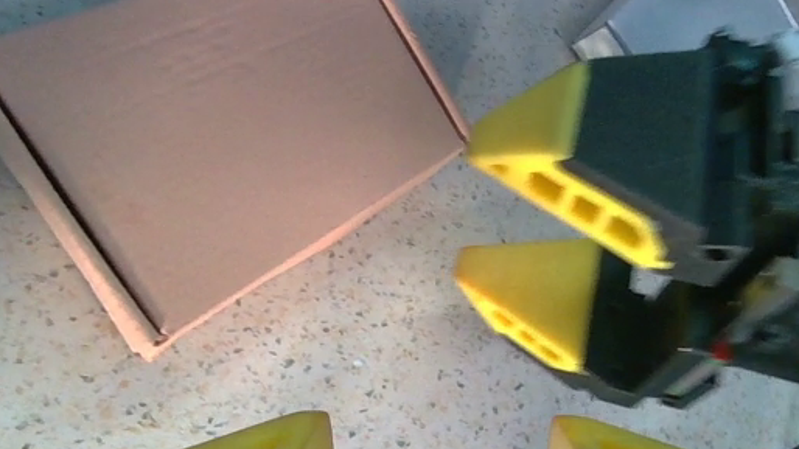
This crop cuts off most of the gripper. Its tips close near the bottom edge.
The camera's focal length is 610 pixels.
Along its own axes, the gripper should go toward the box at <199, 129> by 8.0 cm left and 1.0 cm up.
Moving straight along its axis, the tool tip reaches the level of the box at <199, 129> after 12.3 cm.
